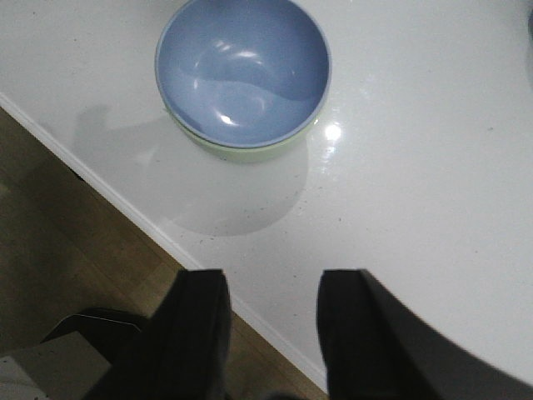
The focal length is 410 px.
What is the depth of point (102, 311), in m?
1.043
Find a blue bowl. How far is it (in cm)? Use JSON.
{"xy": [243, 66], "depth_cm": 36.7}
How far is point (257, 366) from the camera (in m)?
0.992
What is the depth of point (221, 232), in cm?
33.5
